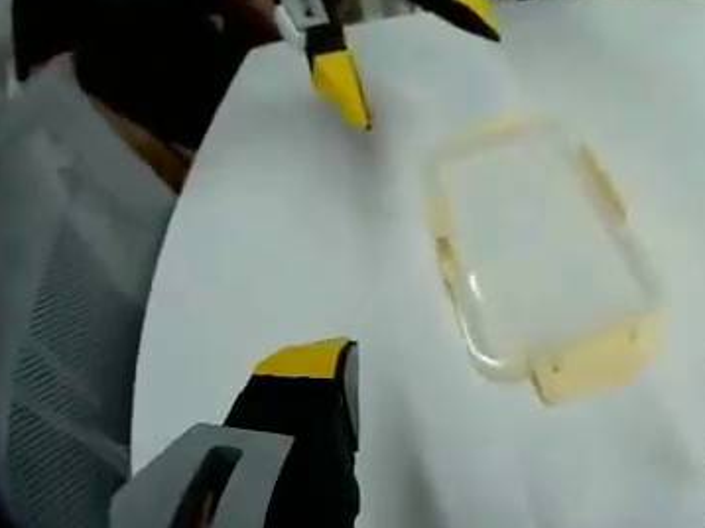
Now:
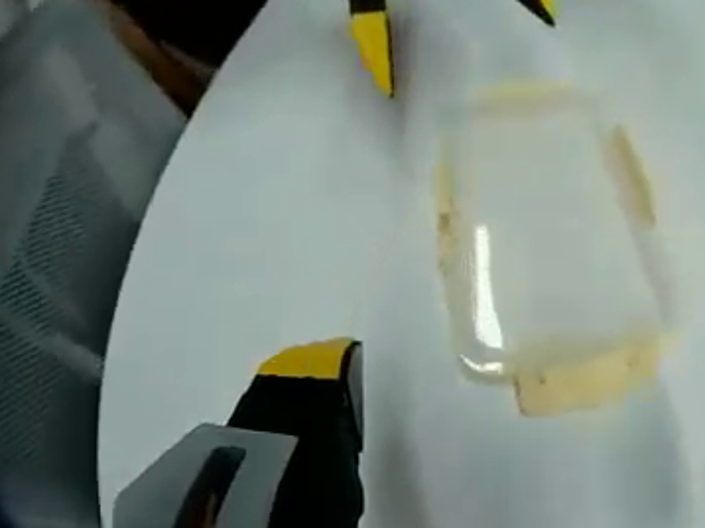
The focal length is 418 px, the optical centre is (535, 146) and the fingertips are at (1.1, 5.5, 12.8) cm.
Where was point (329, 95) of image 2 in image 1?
[309, 155]
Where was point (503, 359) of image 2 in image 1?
[514, 356]
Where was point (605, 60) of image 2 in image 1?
[560, 89]
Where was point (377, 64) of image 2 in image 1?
[346, 93]
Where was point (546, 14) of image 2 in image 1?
[491, 31]
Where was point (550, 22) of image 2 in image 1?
[496, 39]
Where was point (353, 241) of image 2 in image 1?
[357, 278]
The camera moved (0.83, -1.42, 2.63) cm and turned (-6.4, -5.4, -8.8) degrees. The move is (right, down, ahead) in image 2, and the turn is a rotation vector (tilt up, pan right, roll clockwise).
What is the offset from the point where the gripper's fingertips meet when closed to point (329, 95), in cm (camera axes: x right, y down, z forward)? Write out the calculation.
In image 1: (309, 155)
Lens distortion: too large to triangulate
Depth by eye ≈ 28.0 cm
Right of the camera ≈ -15.1 cm
Down from the camera ≈ -3.8 cm
Offset = (right, down, depth) - fingertips = (-15.1, -3.8, 28.0) - (1.1, 5.5, 12.8) = (-16.2, -9.3, 15.2) cm
Between the fingers? no
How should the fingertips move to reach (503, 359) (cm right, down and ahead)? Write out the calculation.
In image 1: (514, 356)
Lens distortion: large, but it mostly cancels out here
Without the rotation = (514, 356) rotated by (6.4, 5.4, 8.8) degrees = (527, 298)
Parallax in y = 298 - 359 = -61 px
Pixels from centre = 298 - 146 = 152 px
Depth = (focal length · move down - pixels from centre · move ahead) / parallax = (418 · (-1.42) - 152 · 2.63) / (-61) = (-593.56 - 399.76) / (-61) = -993.32 / (-61) = 16.3 cm
Right of the camera ≈ -1.4 cm
Down from the camera ≈ 9.2 cm
Offset = (right, down, depth) - fingertips = (-1.4, 9.2, 16.3) - (1.1, 5.5, 12.8) = (-2.5, 3.7, 3.5) cm
Between the fingers? no
